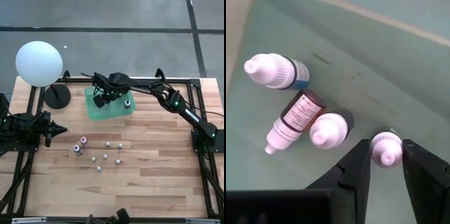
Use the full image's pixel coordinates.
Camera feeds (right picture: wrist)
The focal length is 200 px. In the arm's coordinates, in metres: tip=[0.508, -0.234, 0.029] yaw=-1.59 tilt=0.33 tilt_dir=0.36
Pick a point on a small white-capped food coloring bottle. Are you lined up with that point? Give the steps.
Small white-capped food coloring bottle: pixel (385, 147)
Going straight down, the gripper lands at: (386, 146)
Error right in the picture ≈ 0.000 m
Error up in the picture ≈ 0.001 m
Picture right, in the arm's axes = (cos(yaw), sin(yaw)) = (cos(-1.59), sin(-1.59)) = (-0.019, -1.000)
Picture up, in the arm's axes = (-sin(yaw), cos(yaw)) = (1.000, -0.019)
Move = error right · picture right + error up · picture up = 0.000 · (-0.019, -1.000) + 0.001 · (1.000, -0.019) = (0.001, 0.000) m
New position = tip + move = (0.508, -0.234) + (0.001, 0.000) = (0.509, -0.234) m
Length of the move = √(0.001² + 0.000²) = 0.001 m
Lined up (within 0.02 m)? 0.001 < 0.02, so yes
